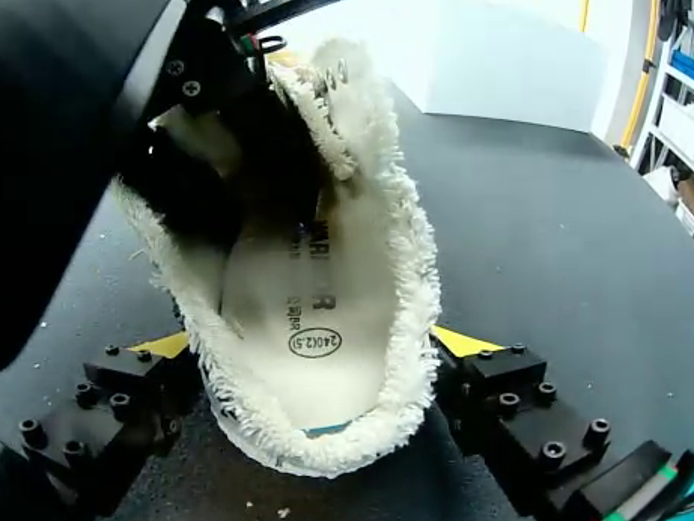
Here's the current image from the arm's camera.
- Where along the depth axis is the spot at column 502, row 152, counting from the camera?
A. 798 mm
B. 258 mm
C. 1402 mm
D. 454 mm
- B
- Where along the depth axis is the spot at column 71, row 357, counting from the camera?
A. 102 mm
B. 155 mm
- A
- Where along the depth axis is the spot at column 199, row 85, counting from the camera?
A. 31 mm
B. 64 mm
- B
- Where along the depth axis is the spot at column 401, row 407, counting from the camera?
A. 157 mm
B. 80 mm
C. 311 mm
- B
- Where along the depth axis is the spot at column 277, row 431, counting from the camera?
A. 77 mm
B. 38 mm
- A
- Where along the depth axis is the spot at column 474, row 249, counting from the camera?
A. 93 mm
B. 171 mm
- B
